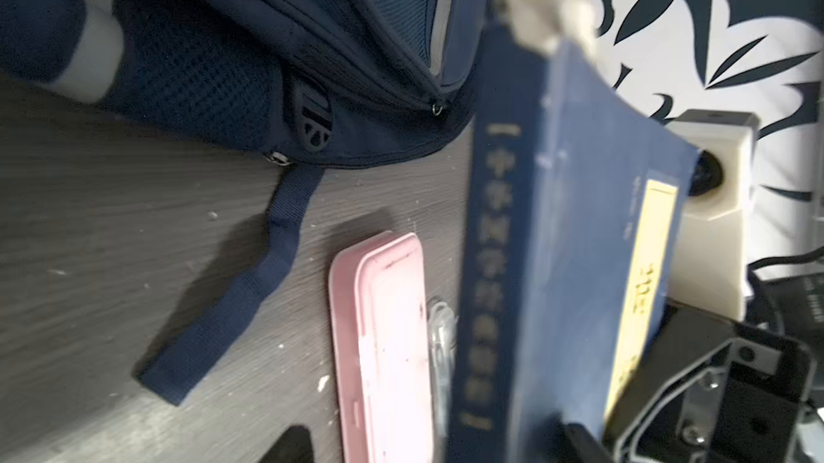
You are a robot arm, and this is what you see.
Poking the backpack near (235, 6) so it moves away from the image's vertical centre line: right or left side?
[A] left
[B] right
B
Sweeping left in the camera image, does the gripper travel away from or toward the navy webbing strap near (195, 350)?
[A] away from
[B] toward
B
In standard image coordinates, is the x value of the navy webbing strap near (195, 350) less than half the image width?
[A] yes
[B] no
A
